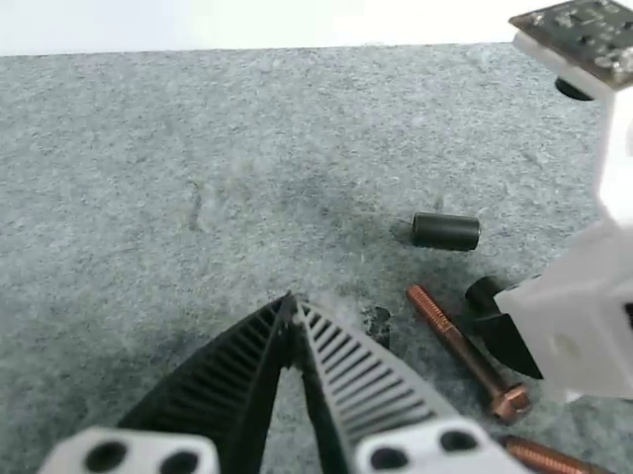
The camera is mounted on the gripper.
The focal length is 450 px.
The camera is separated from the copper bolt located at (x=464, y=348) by 19.9 centimeters.
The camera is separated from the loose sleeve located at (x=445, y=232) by 23.9 centimeters.
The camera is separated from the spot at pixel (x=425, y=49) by 39.5 centimeters.
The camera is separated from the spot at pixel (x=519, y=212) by 26.4 centimeters.
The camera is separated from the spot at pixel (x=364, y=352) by 10.2 centimeters.
